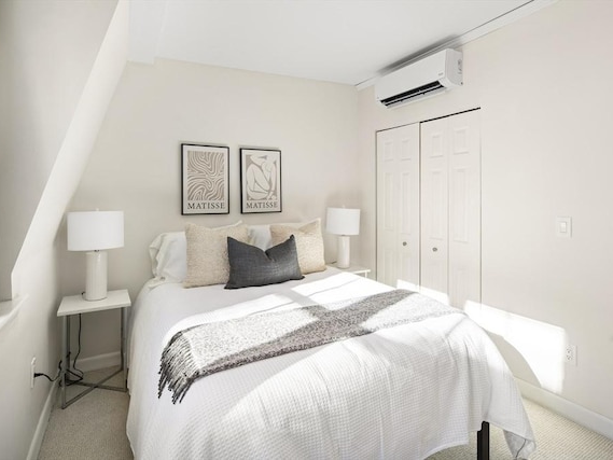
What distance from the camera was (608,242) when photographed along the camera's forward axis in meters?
2.07

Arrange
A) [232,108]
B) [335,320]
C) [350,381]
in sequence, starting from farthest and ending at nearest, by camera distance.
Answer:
[232,108] → [335,320] → [350,381]

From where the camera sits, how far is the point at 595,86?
2112 mm

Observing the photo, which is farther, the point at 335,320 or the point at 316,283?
the point at 316,283

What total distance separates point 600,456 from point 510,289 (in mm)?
1018

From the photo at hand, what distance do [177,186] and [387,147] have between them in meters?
1.98

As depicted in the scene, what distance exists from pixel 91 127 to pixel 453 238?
267cm

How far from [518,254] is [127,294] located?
2.77 meters

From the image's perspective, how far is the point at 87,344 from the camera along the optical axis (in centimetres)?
303

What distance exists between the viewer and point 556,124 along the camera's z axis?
7.58 ft

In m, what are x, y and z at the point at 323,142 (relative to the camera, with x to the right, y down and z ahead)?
(0.18, -0.90, 3.94)

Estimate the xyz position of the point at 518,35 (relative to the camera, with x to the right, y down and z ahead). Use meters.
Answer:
(1.40, -1.29, 2.50)

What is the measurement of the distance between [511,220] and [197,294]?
2.15 m

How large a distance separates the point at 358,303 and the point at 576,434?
1.42 metres

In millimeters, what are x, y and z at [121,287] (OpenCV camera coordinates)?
(-1474, 455, 3091)

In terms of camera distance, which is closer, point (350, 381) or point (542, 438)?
point (350, 381)

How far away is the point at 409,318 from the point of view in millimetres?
1907

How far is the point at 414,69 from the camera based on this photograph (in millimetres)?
3082

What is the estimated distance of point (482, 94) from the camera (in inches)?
109

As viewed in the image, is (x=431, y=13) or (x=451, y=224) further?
(x=451, y=224)

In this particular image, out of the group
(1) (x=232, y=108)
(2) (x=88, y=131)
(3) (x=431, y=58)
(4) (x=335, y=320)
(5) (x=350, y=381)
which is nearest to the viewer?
(5) (x=350, y=381)

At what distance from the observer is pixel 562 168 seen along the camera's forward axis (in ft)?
7.48

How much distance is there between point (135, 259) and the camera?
3.13 metres
